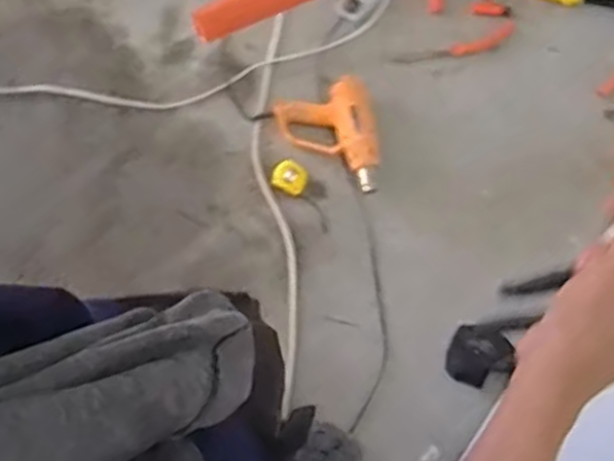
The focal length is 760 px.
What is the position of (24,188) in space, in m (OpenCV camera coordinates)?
(-0.607, -0.090, 1.653)

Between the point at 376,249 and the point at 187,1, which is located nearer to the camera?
the point at 376,249

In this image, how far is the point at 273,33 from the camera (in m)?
1.679

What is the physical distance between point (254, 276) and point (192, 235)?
0.159m

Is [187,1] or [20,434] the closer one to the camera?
[20,434]

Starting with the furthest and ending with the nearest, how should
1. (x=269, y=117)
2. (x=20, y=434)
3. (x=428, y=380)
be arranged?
(x=269, y=117)
(x=428, y=380)
(x=20, y=434)

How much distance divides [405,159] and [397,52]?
9.53 inches

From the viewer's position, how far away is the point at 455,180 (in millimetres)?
1594

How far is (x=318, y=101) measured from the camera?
1.637 m

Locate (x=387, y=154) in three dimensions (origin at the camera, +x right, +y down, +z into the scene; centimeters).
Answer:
(17.5, -16.4, 163.8)

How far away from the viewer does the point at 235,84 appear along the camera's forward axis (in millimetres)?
1671

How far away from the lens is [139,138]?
1.667 meters

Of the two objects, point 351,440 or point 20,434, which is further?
point 351,440

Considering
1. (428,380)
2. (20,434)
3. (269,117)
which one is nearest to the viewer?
(20,434)

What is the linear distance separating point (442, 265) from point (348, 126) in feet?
1.149

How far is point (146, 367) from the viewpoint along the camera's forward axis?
1.133 feet

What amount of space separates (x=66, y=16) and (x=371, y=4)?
2.237 feet

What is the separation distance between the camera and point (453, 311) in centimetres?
152.1

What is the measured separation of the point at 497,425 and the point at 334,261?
1169 mm

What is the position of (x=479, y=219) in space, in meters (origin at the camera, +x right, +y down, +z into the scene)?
(0.353, -0.022, 1.543)

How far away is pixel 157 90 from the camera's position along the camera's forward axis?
1686mm

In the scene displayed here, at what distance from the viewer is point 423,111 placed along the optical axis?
165.3cm

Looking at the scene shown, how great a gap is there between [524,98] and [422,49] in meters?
0.249
